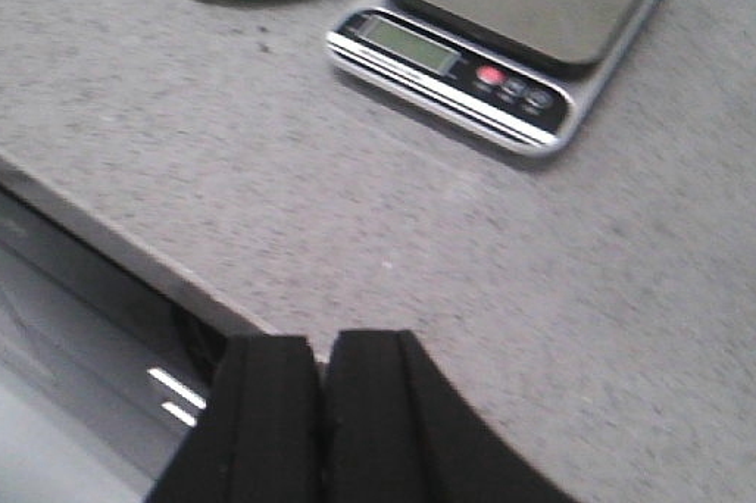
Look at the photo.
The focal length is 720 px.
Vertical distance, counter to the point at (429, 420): 8.6 in
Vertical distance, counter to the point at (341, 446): 8.6 in
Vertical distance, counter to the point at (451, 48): 0.9 in
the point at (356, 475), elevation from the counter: 8.7 in
